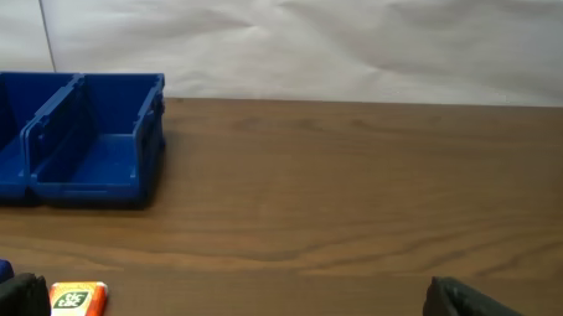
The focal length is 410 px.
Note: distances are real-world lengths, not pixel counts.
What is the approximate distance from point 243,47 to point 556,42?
0.44m

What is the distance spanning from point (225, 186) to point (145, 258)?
123 mm

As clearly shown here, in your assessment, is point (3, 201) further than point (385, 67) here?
No

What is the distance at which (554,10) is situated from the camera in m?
0.58

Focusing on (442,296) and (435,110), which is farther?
(435,110)

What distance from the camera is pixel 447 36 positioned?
58.6 cm

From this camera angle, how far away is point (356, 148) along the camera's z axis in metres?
0.52

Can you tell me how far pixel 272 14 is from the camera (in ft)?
1.76

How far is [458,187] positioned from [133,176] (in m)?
0.34

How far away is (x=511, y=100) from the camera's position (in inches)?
25.78

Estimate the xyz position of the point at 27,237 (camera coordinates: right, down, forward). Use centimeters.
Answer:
(-21.9, 6.9, 33.0)

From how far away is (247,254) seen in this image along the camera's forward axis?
1.114 feet

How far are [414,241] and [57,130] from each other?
1.139 feet

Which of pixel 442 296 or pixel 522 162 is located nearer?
pixel 442 296

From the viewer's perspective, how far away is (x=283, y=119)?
0.57 m

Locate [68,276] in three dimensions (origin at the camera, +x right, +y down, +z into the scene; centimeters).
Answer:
(-16.5, 9.2, 29.9)

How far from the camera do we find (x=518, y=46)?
0.61m
